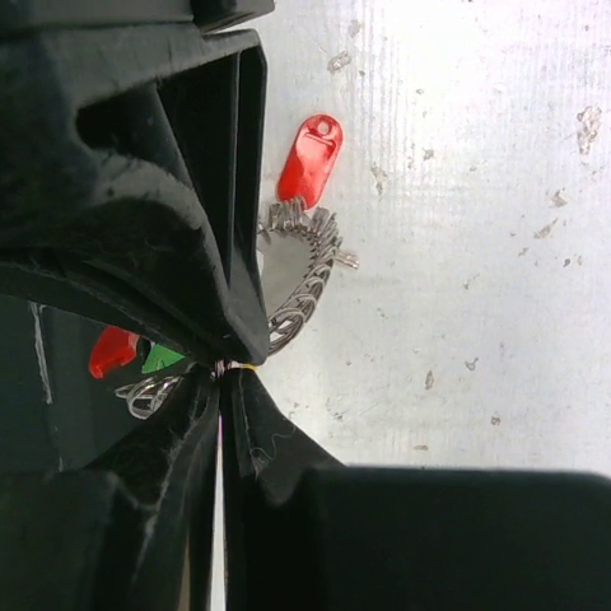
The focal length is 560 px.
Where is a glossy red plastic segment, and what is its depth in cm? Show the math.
Location: (318, 140)
Edges: (297, 195), (327, 116)
Span in the image = sqrt((327 - 297)**2 + (195 - 116)**2) = 85 px
True span ~ 4.1 cm
Distance = focal length * true span / span in the image = 560 * 4.1 / 85 = 27.0 cm
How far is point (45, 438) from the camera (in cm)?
34.8
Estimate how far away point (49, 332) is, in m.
0.327
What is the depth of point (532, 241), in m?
0.281
